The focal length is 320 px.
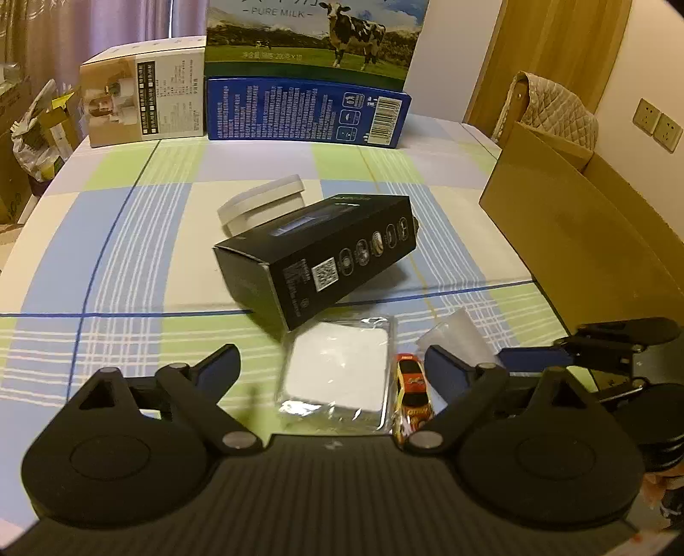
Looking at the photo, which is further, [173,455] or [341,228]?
[341,228]

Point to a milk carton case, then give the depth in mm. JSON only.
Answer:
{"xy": [308, 64], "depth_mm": 345}

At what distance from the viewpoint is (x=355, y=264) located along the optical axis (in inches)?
8.12

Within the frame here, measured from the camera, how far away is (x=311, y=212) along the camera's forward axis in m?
0.236

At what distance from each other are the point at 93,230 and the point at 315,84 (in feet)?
1.033

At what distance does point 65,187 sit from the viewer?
28.0cm

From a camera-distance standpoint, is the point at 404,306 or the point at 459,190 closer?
the point at 404,306

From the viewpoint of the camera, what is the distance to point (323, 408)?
172 millimetres

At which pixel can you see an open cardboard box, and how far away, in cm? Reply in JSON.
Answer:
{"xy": [577, 214], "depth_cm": 24.4}

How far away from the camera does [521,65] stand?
54.1 centimetres

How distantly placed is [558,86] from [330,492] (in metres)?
0.921

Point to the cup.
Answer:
(458, 338)

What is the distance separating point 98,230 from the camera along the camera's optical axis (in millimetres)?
250

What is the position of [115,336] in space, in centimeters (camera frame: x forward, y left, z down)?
(19.0, 15.9, 4.7)

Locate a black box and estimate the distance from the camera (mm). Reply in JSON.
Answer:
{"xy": [316, 257], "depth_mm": 188}

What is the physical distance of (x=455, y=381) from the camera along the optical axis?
108 mm

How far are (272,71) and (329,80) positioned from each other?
7.7cm

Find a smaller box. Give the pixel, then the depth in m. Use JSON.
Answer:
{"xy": [145, 94], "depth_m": 0.319}

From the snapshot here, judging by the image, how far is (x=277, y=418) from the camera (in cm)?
18.0

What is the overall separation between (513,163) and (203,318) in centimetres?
36.5

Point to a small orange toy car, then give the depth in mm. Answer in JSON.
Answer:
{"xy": [411, 398], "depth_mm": 183}

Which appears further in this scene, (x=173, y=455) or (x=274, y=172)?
(x=274, y=172)

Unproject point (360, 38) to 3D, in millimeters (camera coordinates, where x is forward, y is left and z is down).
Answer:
(327, -34, -296)
